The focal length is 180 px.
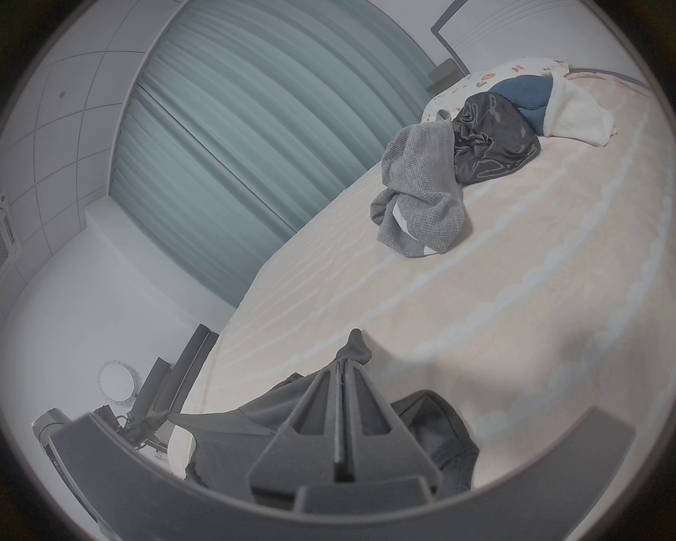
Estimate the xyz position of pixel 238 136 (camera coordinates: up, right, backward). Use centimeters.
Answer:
(97.7, -72.4, -104.8)

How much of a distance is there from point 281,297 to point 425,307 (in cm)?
44.1

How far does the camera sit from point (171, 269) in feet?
6.023

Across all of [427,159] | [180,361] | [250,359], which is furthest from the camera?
[180,361]

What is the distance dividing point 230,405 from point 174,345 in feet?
7.304

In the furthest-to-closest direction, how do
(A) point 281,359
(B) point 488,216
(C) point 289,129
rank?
(C) point 289,129, (A) point 281,359, (B) point 488,216

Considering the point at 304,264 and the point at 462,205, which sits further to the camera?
the point at 304,264

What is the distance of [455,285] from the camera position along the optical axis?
6.47 inches

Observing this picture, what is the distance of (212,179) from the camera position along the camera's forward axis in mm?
1234

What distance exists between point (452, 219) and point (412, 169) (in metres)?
0.086

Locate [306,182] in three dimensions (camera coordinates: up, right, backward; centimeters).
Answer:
(65.8, -23.5, -127.9)

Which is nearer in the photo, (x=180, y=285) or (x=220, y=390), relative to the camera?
(x=220, y=390)

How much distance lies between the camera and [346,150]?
44.73 inches

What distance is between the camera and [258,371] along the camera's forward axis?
335 mm

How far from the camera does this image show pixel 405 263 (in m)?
0.242

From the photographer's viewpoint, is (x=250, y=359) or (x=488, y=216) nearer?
(x=488, y=216)

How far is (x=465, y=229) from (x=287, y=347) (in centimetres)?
34.2

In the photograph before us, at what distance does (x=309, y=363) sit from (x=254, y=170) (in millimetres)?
1434

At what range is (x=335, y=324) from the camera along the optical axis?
26.6 centimetres

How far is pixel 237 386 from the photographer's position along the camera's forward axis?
1.162 ft

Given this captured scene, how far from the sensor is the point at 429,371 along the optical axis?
5.16 inches

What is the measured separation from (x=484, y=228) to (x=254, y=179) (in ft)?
4.917

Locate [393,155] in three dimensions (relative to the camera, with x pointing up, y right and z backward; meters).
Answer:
(0.181, 0.088, -0.252)
